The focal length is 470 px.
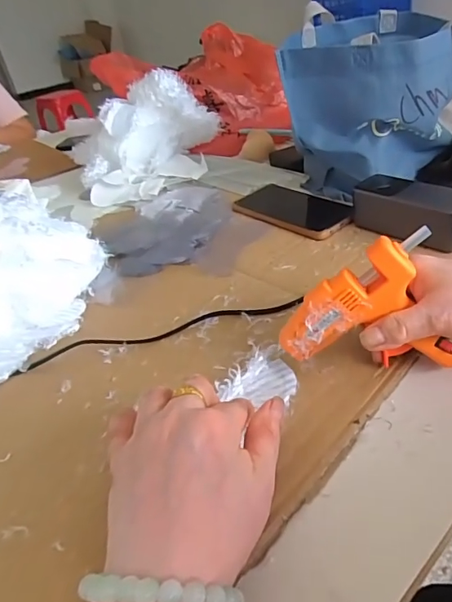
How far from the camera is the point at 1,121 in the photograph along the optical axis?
1.412 meters

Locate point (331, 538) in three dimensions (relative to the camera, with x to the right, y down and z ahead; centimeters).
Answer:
(6.2, 13.1, 27.2)

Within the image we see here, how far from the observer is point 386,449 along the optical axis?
0.305m

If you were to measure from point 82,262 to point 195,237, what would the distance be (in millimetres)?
129

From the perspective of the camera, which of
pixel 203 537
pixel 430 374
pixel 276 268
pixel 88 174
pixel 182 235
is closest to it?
pixel 203 537

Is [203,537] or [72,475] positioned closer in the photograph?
[203,537]

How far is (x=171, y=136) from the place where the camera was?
78.2 centimetres

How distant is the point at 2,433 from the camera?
1.278 ft

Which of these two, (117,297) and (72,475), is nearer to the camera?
(72,475)

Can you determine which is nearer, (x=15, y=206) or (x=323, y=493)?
(x=323, y=493)

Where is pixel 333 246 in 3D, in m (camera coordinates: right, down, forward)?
(0.124, -0.064, 0.506)

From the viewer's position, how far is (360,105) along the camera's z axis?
20.12 inches

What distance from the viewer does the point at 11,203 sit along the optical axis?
502 mm

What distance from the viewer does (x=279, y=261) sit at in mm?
506

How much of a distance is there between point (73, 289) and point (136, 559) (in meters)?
0.326

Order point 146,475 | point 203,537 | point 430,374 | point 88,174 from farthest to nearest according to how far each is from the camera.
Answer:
point 88,174, point 430,374, point 146,475, point 203,537

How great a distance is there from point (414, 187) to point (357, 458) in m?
0.306

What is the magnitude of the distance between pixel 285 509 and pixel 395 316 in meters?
0.138

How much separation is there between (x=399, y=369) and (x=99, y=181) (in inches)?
23.45

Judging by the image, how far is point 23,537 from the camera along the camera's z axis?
0.315m

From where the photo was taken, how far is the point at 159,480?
0.250m

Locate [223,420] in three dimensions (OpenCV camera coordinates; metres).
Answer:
(0.002, 0.063, 0.270)

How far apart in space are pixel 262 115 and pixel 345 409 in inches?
30.59
